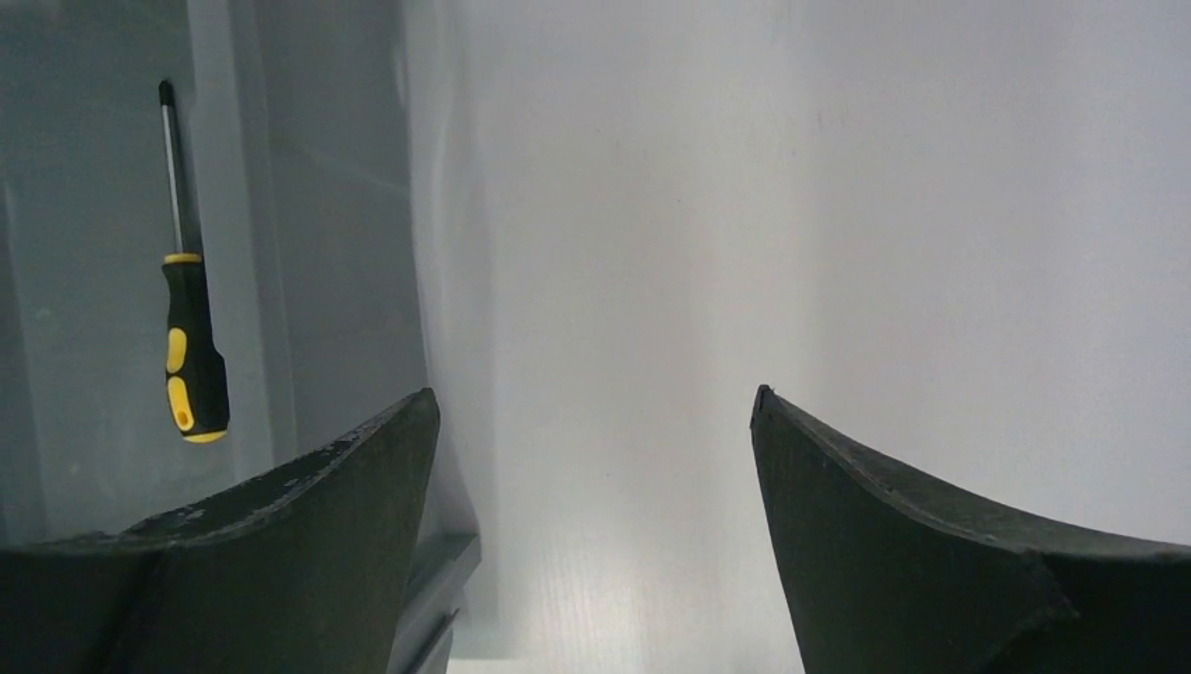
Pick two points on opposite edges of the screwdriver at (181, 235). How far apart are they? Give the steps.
True size ≈ 20.4 cm
Edge pixels: (166, 80), (202, 440)
Size in the image = √((202 - 166)² + (440 - 80)²) = 362 px
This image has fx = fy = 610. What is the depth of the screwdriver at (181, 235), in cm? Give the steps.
Distance from the camera = focal length × true size / size in the image = 610 × 20.4 / 362 = 34.4 cm
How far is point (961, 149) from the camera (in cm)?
30.5
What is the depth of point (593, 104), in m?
0.32
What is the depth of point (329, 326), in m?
0.22
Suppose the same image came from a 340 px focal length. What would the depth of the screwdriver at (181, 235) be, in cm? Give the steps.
Distance from the camera = focal length × true size / size in the image = 340 × 20.4 / 362 = 19.2 cm
